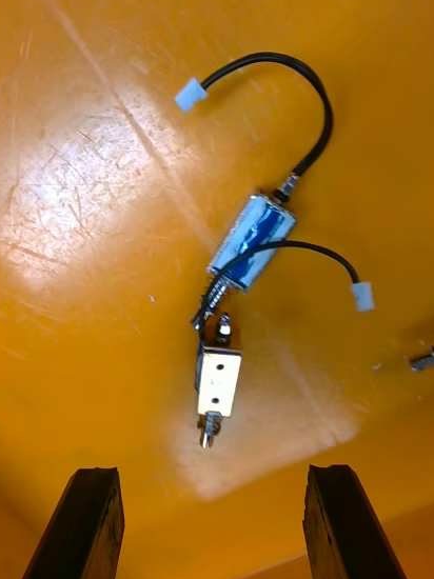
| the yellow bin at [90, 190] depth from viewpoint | 14.0 cm |
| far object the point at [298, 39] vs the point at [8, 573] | The point at [8, 573] |
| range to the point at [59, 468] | 18.5 cm |
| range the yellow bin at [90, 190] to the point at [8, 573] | 17.1 cm |
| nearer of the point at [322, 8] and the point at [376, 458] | The point at [322, 8] |
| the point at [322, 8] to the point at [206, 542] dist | 22.0 cm |
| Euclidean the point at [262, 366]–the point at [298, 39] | 11.2 cm |
